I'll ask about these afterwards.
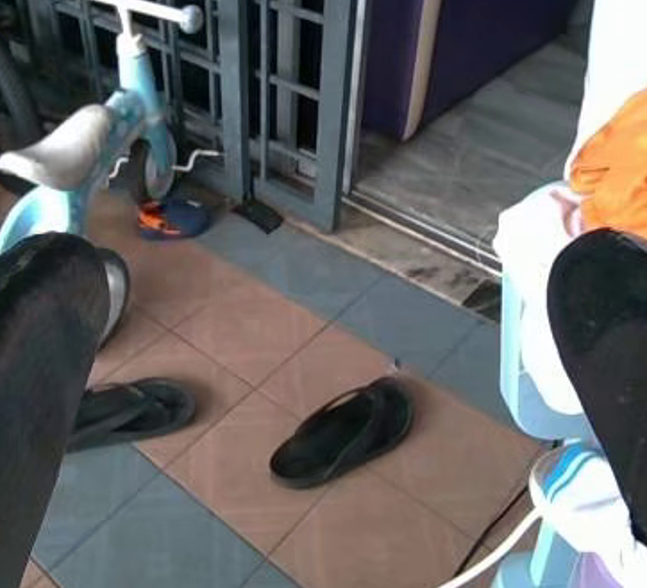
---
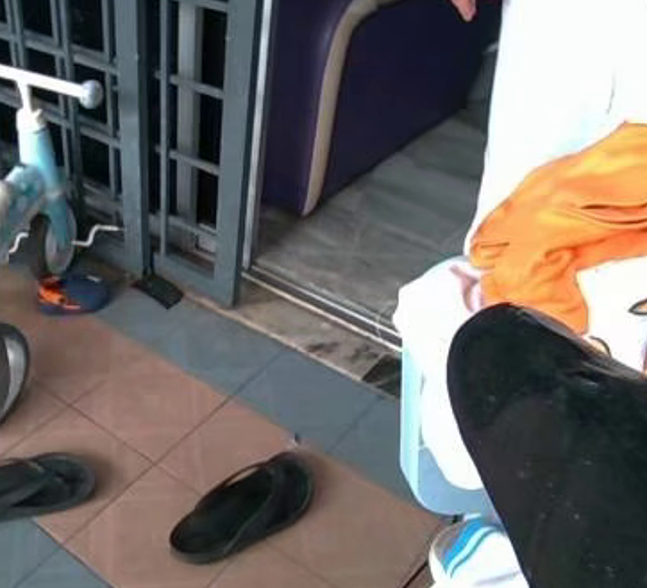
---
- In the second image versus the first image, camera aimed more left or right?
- right
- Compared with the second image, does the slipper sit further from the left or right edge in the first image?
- left
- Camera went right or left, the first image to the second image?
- right
